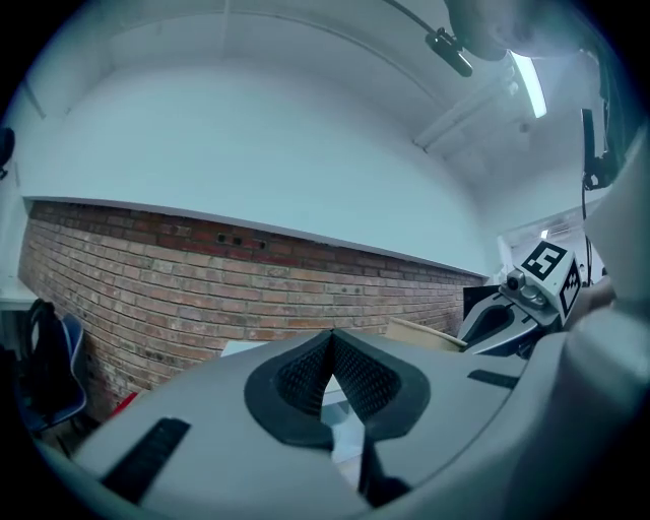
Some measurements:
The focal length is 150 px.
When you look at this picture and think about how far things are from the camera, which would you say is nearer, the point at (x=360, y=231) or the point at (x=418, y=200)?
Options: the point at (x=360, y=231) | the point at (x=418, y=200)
the point at (x=360, y=231)

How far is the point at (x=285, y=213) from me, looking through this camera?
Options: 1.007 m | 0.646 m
0.646 m

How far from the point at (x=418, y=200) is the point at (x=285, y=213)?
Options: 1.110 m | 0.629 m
1.110 m

